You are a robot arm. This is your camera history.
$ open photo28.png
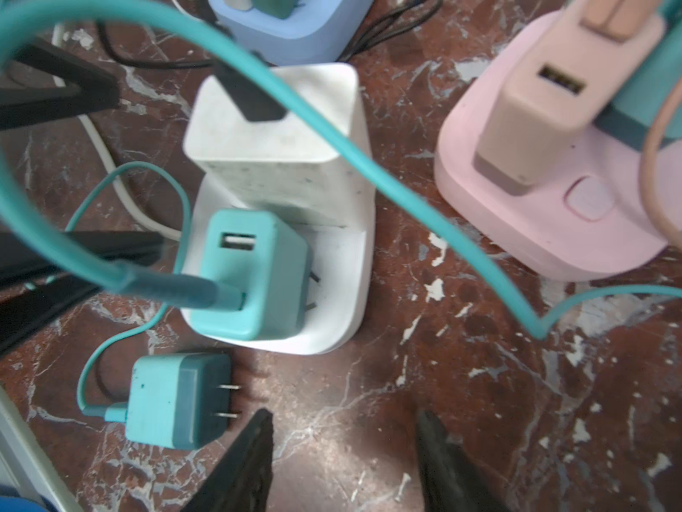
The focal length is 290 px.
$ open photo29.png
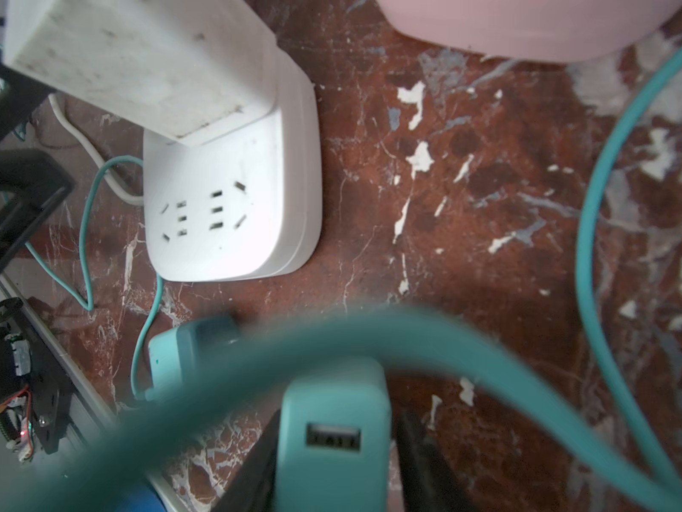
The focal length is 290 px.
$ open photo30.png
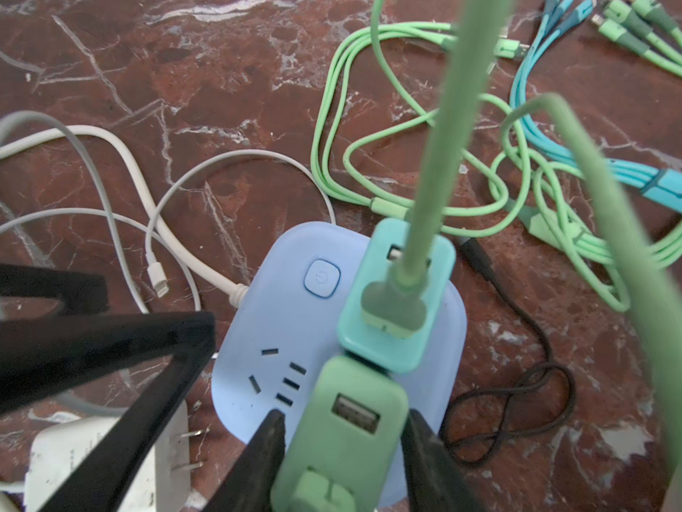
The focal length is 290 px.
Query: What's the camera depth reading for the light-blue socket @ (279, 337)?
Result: About 0.129 m
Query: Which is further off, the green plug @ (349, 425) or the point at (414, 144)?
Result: The point at (414, 144)
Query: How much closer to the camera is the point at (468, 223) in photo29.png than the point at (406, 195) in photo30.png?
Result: 0.074 m
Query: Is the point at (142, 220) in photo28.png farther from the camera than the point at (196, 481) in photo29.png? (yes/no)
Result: Yes
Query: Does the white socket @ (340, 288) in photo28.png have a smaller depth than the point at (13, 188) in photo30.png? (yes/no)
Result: Yes
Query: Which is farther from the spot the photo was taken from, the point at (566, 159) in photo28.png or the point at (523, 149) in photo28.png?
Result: The point at (566, 159) in photo28.png
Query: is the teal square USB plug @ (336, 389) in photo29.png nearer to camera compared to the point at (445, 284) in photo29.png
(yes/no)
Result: Yes
